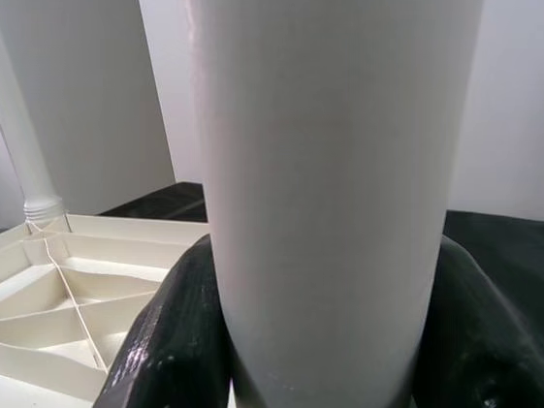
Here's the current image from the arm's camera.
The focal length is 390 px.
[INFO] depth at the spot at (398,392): 62 millimetres
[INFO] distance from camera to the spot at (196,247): 75 millimetres
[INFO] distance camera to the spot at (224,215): 57 millimetres
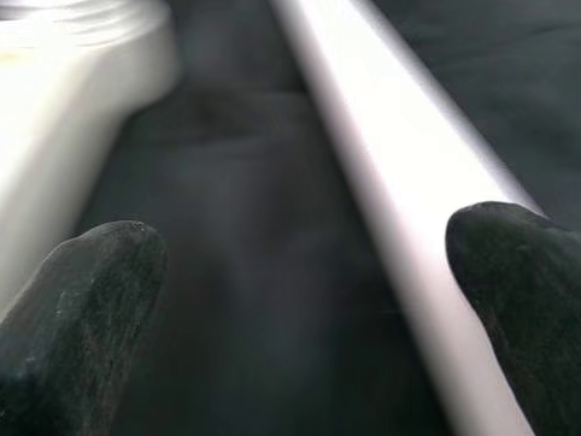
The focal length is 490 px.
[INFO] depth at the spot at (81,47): 202 millimetres
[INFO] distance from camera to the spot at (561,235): 76 millimetres
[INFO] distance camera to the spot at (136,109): 216 millimetres
